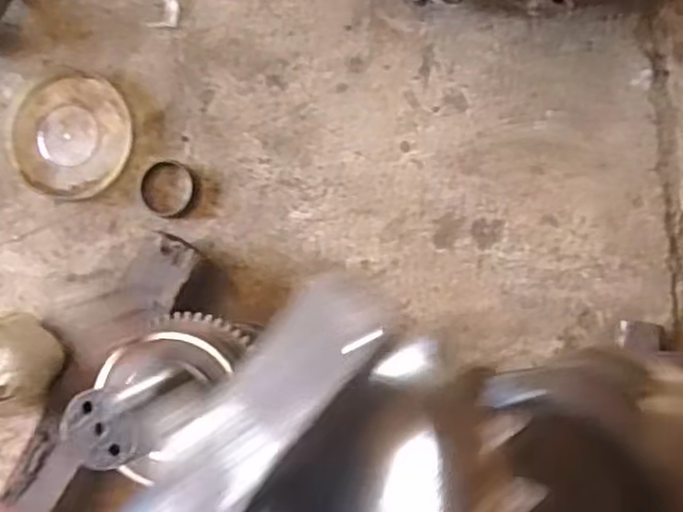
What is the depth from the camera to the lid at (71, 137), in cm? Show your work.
Edge pixels: (7, 137), (136, 137)
Physical size across the line of sight ~ 11.5 cm
Apparent size = 136 - 7 = 129 px
Focal length ~ 730 px
Depth = focal length * physical size / apparent size = 730 * 11.5 / 129 = 65.1 cm
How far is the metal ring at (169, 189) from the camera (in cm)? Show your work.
Edge pixels: (138, 189), (200, 189)
Physical size across the line of sight ~ 5.5 cm
Apparent size = 200 - 138 = 62 px
Depth = focal length * physical size / apparent size = 730 * 5.5 / 62 = 64.8 cm
